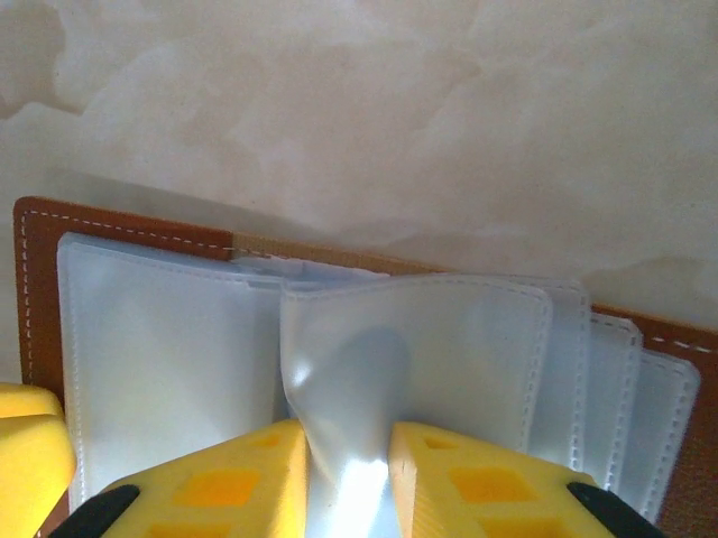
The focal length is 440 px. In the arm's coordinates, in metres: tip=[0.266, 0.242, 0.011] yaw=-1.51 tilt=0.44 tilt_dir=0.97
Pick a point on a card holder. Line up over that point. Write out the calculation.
Card holder: at (614, 353)
Going straight down, the gripper lands at: (362, 440)
Error right in the picture ≈ 0.045 m
Error up in the picture ≈ 0.025 m
Picture right, in the arm's axes = (cos(yaw), sin(yaw)) = (cos(-1.51), sin(-1.51)) = (0.061, -0.998)
Picture up, in the arm's axes = (-sin(yaw), cos(yaw)) = (0.998, 0.061)
Move = error right × picture right + error up × picture up = 0.045 × (0.061, -0.998) + 0.025 × (0.998, 0.061) = (0.028, -0.043) m
Target = tip + move = (0.266, 0.242) + (0.028, -0.043) = (0.294, 0.199) m
Distance to move = √(0.028² + (-0.043)²) = 0.051 m
Already lined up (within 0.02 m)? 0.051 ≥ 0.02, so no
